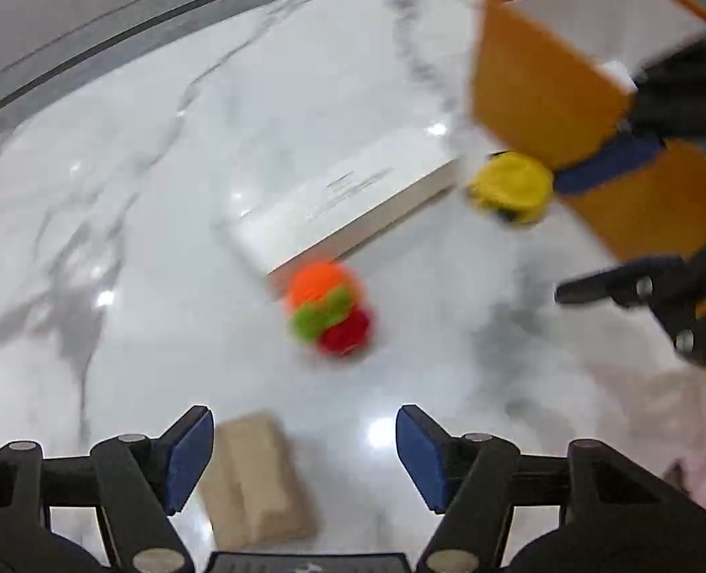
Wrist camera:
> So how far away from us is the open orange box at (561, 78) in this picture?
27.9 centimeters.
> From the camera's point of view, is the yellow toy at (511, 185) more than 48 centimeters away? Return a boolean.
False
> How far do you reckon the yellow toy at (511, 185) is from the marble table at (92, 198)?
33.2 centimeters.
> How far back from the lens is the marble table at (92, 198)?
37.6 centimeters.
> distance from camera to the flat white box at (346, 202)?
32.2 centimeters.
